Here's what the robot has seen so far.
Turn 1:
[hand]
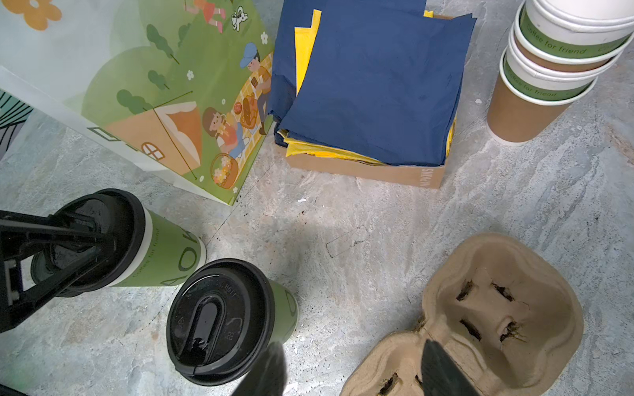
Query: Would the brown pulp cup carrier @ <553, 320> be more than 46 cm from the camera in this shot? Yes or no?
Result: no
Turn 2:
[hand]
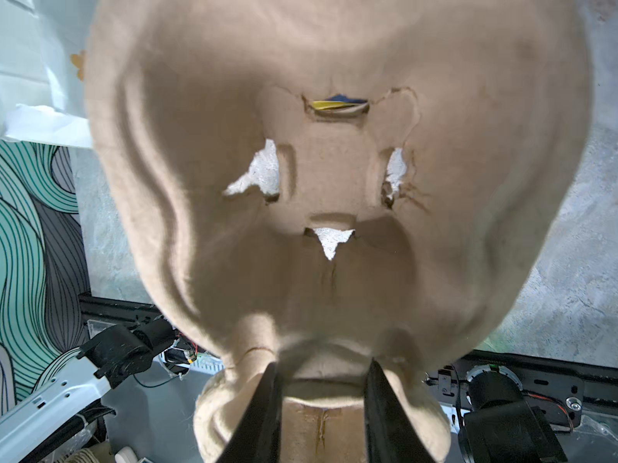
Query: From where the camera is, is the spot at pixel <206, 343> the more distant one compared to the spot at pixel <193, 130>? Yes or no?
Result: yes
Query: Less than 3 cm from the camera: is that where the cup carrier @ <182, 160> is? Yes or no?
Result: no
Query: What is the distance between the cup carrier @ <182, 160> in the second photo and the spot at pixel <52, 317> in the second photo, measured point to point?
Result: approx. 86.7 cm
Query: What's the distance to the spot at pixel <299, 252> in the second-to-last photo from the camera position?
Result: approx. 34.0 cm
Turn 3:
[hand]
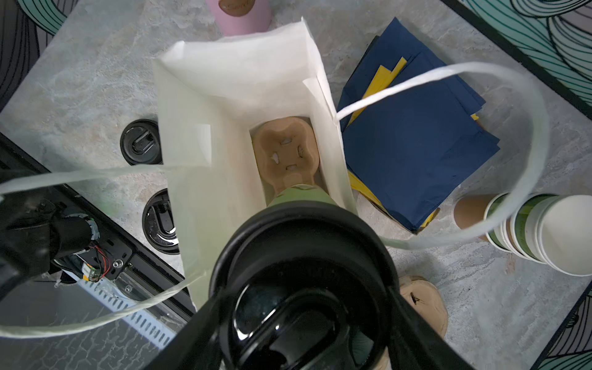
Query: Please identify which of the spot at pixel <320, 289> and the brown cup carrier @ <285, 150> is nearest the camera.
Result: the spot at pixel <320, 289>
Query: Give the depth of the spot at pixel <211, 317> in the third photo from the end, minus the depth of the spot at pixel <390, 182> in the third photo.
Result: -15.3 cm
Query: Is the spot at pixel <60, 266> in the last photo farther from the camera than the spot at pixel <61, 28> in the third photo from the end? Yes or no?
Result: yes
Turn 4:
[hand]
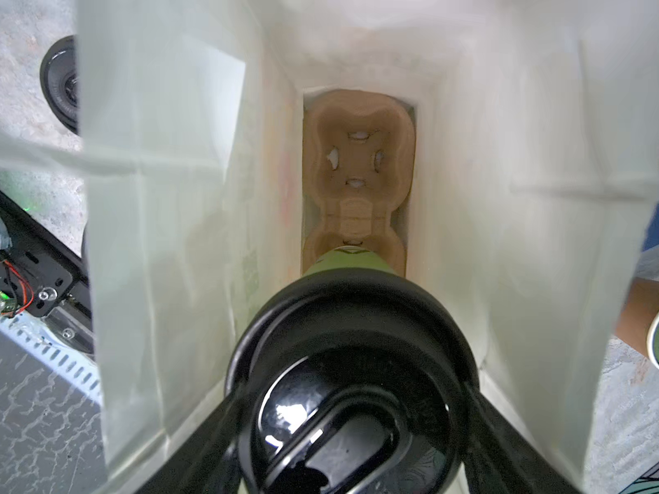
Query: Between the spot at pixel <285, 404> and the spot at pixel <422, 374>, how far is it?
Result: approx. 4.0 cm
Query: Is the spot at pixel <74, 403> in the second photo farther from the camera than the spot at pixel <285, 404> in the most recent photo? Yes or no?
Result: yes
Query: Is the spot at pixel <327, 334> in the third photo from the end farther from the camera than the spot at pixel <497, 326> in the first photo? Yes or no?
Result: no
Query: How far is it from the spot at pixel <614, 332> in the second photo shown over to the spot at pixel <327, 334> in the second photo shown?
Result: approx. 43.5 cm
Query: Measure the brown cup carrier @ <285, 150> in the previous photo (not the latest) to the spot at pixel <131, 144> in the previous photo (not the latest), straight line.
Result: approx. 27.7 cm
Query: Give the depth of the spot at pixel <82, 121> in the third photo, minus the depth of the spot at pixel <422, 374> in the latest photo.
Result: 32.5 cm
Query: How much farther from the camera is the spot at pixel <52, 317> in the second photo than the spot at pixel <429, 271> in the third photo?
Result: 26.3 cm
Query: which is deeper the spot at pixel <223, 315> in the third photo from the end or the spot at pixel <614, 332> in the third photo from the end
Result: the spot at pixel <614, 332> in the third photo from the end
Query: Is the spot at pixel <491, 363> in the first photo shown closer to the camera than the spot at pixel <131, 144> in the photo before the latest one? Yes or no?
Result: yes
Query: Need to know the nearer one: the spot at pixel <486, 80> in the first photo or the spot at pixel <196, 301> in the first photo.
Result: the spot at pixel <196, 301> in the first photo
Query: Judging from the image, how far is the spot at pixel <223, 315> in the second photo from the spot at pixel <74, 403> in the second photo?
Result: approx. 50.7 cm
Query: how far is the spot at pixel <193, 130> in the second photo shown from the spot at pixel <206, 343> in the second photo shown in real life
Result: approx. 6.2 cm
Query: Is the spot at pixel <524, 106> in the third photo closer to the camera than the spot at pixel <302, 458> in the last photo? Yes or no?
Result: no
